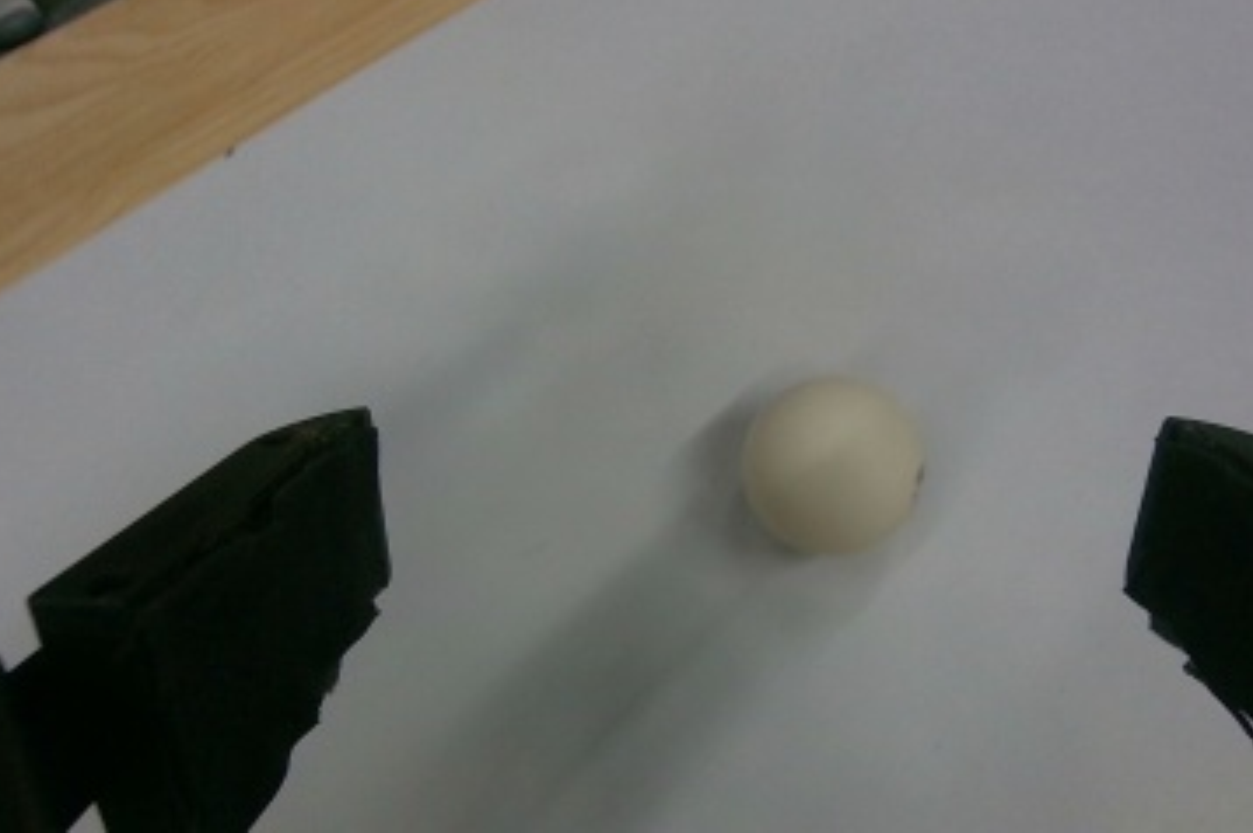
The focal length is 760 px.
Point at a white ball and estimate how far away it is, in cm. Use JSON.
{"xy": [831, 453], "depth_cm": 15.6}
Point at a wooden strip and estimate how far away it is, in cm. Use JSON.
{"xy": [127, 99], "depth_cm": 24.4}
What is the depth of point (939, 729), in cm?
17.4
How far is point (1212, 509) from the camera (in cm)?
7.4
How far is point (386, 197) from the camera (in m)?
0.213
